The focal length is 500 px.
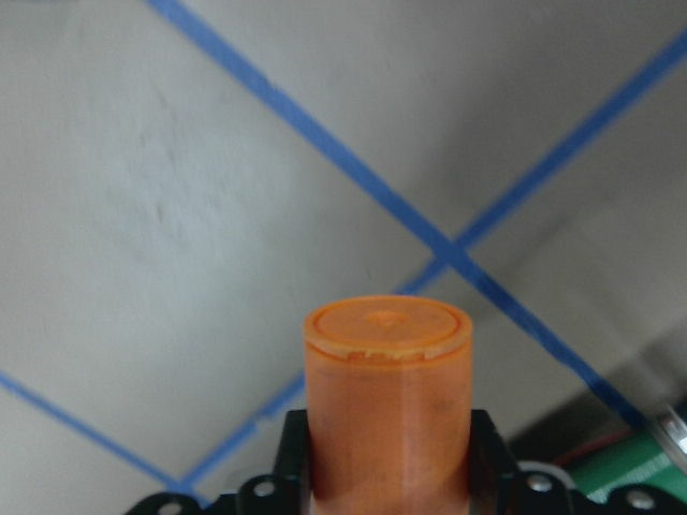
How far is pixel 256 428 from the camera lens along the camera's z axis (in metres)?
0.299

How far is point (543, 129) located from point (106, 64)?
19.3cm

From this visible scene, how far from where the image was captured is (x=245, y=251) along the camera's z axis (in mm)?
250

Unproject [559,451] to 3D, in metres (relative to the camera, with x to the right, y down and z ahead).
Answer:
(0.127, 0.114, 0.296)

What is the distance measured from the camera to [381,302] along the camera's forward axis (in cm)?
15.0

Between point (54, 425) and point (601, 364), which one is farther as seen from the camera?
point (54, 425)

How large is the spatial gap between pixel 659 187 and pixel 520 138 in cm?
7.0

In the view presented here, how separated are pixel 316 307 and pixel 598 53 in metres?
0.174

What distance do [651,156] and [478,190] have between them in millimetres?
77

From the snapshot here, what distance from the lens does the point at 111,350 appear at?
0.279m

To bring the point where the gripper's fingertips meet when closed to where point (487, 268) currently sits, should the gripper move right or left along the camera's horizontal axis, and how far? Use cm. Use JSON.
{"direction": "right", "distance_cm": 5.8}

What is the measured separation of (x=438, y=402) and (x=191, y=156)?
0.548 feet

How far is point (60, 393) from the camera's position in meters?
0.293

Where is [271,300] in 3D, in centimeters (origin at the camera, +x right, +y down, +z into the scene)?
(-4.0, 2.2, 26.2)

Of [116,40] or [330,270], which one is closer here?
[116,40]

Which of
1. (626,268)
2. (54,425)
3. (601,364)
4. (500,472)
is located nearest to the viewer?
(500,472)

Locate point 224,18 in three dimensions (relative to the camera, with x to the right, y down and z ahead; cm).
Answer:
(-5.0, -10.0, 20.6)

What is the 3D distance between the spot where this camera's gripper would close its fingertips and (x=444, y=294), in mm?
111

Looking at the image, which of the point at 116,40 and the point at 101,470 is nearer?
the point at 116,40

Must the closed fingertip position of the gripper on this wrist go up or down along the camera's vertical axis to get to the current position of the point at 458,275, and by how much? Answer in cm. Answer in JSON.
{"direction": "up", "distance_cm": 5.0}

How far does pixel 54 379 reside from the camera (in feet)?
0.948

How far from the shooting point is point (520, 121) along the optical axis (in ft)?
0.719

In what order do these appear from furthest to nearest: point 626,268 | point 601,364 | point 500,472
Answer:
1. point 601,364
2. point 626,268
3. point 500,472

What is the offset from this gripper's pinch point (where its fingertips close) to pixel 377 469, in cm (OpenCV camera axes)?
(-0.5, -0.6, -3.8)

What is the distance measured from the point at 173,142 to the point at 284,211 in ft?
0.196

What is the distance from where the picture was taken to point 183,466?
314 mm

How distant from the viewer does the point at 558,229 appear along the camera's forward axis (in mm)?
239
